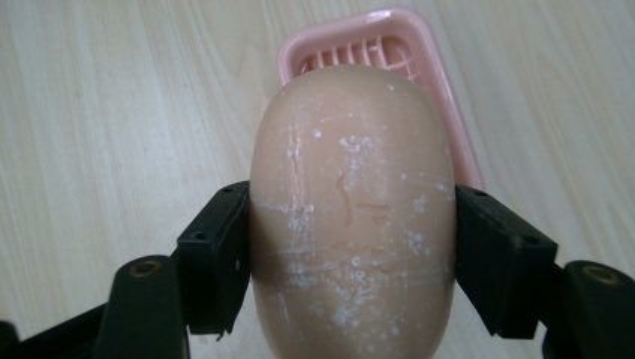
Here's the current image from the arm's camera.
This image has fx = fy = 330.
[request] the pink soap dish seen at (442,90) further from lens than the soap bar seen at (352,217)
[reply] yes
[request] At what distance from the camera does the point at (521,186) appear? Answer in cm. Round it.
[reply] about 19 centimeters
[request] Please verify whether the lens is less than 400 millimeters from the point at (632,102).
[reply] yes
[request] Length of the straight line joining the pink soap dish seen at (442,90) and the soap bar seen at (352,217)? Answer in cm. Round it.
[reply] about 12 centimeters
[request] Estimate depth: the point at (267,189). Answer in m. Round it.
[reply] about 0.08 meters
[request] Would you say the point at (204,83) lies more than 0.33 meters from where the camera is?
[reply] no
